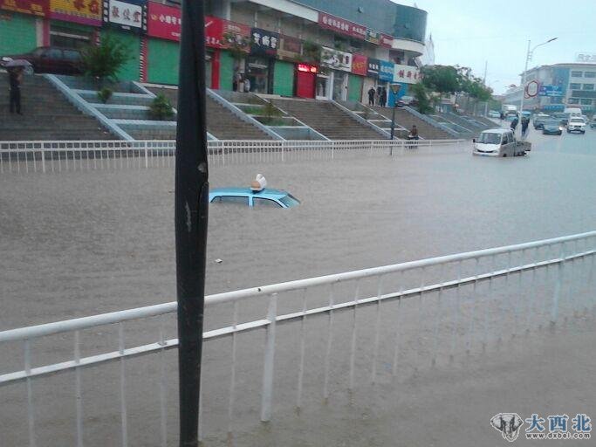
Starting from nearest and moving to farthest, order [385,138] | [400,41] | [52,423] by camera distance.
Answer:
[52,423] < [385,138] < [400,41]

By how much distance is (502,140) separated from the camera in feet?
103

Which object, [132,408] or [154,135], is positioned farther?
[154,135]

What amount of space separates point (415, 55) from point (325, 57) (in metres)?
22.9

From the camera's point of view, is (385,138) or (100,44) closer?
(100,44)

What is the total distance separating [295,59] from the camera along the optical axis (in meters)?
40.5

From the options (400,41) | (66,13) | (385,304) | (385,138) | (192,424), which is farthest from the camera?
(400,41)

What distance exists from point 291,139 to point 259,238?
1987cm

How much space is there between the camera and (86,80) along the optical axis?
81.3 ft

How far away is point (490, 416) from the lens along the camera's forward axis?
4.28 meters

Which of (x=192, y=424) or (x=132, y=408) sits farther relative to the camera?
(x=132, y=408)

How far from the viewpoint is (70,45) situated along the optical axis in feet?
90.9

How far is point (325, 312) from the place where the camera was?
13.2ft

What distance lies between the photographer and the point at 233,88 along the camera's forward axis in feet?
120

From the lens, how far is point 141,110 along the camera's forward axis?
23766mm

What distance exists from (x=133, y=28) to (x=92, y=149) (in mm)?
15313

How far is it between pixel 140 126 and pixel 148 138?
57 centimetres

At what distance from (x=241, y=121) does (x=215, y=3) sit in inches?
462

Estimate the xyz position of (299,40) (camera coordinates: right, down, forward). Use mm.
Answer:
(121, -12643, 41094)

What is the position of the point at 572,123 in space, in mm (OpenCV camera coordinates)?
(29924, -10877, 64688)

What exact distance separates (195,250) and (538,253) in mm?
4296

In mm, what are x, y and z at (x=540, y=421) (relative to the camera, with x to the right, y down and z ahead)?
(1746, 1423, 4277)

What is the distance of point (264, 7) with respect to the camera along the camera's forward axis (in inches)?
1496
